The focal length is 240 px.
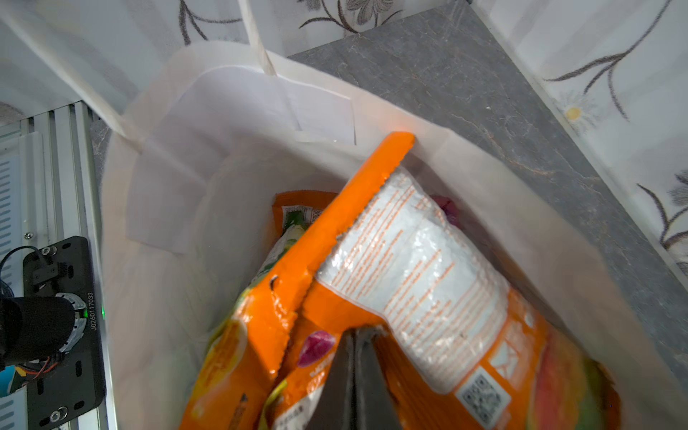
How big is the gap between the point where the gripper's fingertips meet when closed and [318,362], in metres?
0.016

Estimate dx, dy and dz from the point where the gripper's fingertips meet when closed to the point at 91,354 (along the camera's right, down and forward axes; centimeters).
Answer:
(-30.3, 10.9, 18.8)

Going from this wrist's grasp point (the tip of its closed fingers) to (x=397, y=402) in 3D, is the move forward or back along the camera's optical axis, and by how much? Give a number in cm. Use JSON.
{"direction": "back", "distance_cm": 2.9}

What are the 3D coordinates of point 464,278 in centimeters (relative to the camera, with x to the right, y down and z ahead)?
(4.0, 2.3, 8.5)

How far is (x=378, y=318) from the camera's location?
3.56 inches

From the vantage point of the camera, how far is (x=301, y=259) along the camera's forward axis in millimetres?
86

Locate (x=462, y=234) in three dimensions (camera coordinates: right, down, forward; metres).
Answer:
(0.042, 0.009, 0.091)

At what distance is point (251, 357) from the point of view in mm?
84

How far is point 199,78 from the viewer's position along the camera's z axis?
9.2 centimetres

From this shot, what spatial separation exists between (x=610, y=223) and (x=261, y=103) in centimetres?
47.5

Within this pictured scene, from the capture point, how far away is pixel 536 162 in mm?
368

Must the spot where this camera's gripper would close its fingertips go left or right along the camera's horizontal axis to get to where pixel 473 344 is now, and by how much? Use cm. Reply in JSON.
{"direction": "right", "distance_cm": 4.1}

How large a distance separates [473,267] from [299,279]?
62 millimetres

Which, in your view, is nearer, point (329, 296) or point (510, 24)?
point (329, 296)

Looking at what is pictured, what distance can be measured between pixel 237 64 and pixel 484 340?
0.424ft

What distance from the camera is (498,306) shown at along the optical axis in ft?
0.274

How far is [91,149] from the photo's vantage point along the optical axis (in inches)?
14.60

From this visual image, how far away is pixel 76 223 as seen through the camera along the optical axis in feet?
1.095

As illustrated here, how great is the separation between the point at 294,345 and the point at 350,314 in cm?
2.3

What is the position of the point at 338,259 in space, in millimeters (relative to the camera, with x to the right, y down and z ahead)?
(-4, 17, 90)

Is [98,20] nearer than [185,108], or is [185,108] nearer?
[185,108]

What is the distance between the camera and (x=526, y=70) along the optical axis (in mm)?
421

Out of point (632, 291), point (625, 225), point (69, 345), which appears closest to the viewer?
point (69, 345)

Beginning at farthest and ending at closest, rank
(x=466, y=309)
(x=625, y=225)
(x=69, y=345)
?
(x=625, y=225) → (x=69, y=345) → (x=466, y=309)

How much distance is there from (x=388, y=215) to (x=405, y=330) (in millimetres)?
39

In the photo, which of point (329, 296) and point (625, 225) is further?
point (625, 225)
